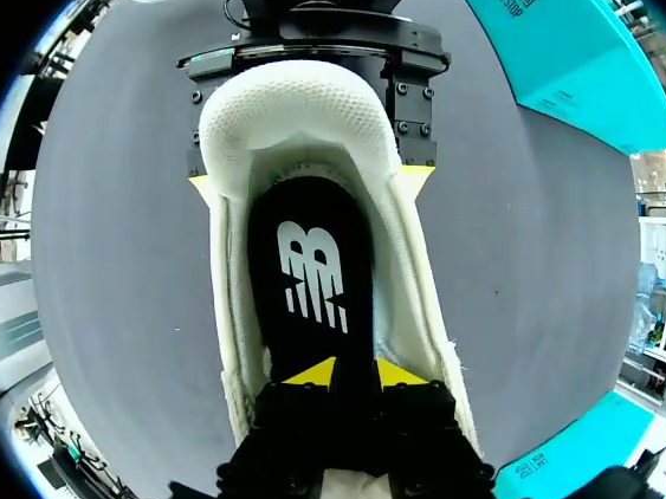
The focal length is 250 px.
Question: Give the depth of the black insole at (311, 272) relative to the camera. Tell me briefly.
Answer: Roughly 119 mm.

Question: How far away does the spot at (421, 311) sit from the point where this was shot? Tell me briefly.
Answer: About 78 mm from the camera.

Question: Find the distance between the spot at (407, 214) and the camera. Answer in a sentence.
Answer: I'd say 68 mm.

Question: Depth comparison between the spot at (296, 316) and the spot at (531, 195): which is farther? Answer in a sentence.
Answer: The spot at (531, 195) is the more distant one.

